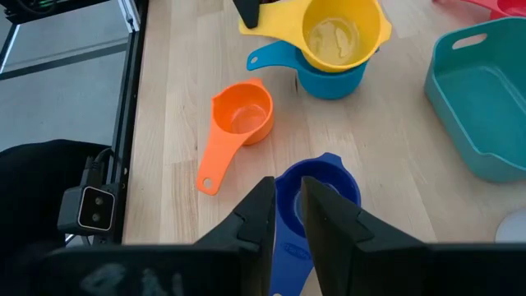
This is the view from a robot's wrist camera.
Input: If the items were numbered upward starting from the bottom of the picture, which of the light blue cup at (329, 78) or the yellow measuring cup at (341, 33) gets the smaller number?
Output: the light blue cup
Input: If this photo were cut into a left photo and a right photo, which one, right or left, would the dark blue cup at (348, 186) mostly be missing from?
Output: left
